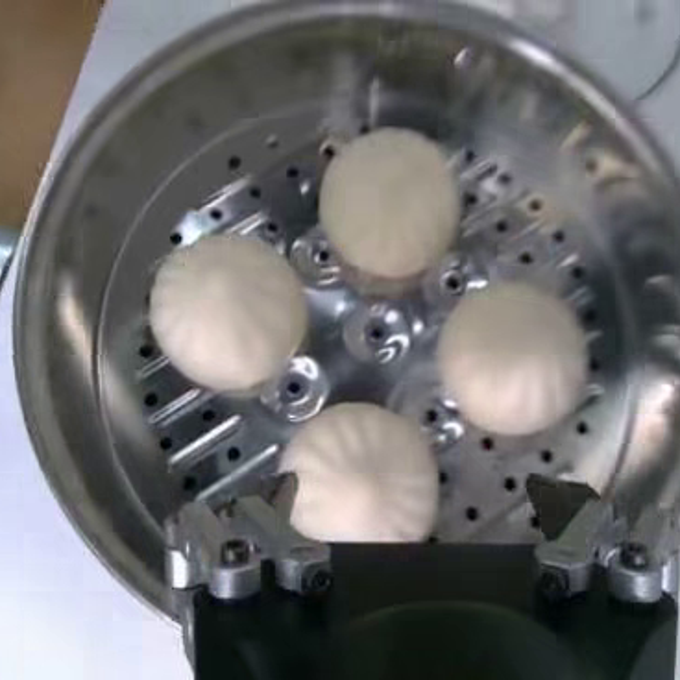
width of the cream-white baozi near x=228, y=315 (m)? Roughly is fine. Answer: 0.07
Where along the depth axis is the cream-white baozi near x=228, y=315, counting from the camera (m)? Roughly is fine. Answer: 0.27
